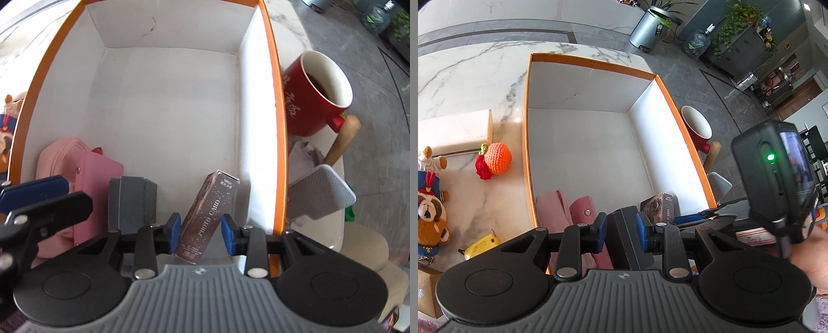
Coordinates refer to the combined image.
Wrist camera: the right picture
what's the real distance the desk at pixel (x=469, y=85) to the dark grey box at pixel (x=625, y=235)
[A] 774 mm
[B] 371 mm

B

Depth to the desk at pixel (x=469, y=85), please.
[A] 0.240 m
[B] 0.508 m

A

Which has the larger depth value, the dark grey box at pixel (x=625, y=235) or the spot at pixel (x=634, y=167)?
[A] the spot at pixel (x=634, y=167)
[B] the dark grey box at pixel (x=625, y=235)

A

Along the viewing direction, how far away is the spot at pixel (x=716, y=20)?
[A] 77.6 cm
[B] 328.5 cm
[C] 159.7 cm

C

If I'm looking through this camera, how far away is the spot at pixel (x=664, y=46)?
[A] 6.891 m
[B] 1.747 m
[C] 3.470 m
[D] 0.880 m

B

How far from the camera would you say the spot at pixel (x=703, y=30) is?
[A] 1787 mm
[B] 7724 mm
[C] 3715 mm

A

